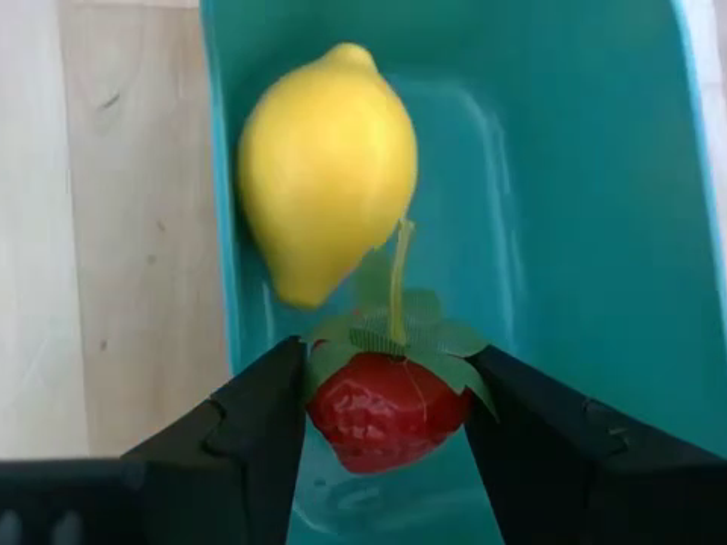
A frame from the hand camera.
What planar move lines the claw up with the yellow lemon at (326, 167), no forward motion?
The offset is 1cm to the left and 4cm up.
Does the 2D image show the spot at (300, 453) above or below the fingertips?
In the 2D image, the spot at (300, 453) is below the fingertips.
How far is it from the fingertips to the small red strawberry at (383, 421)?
Around 3cm, I'd say.
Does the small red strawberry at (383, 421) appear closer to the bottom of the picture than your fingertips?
Yes.
